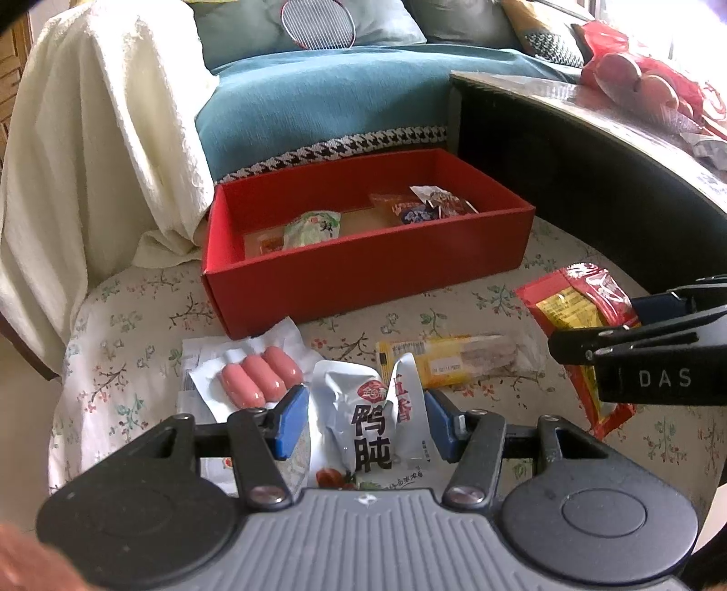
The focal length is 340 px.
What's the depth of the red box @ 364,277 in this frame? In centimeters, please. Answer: 26.2 centimeters
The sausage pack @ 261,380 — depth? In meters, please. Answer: 0.215 meters
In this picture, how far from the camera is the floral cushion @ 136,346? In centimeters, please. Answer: 26.1 centimeters
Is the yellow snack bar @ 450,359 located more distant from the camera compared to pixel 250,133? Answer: no
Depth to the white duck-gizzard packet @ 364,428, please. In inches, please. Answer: 5.6 inches
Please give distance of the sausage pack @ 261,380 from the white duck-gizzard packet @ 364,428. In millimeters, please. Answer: 100 millimeters
